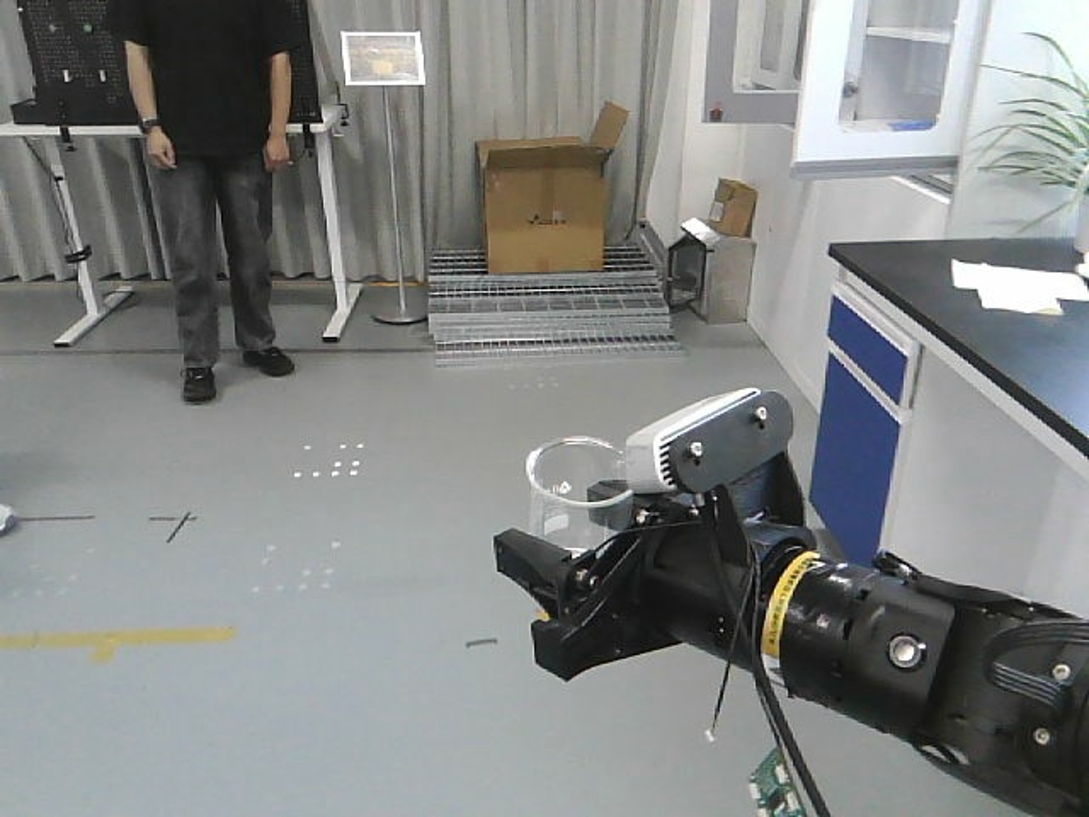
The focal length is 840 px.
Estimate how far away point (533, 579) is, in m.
0.412
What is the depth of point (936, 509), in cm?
179.5
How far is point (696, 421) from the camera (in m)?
0.333
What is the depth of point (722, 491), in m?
0.330
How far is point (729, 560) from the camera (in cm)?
33.8
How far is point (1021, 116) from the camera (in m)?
1.861
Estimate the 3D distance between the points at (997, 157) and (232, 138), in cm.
226.7
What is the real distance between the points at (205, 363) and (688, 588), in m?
2.954
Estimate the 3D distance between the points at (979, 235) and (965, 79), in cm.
35.9
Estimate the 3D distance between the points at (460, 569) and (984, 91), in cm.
161.7
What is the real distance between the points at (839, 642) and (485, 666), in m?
1.598
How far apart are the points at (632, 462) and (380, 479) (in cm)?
218.2
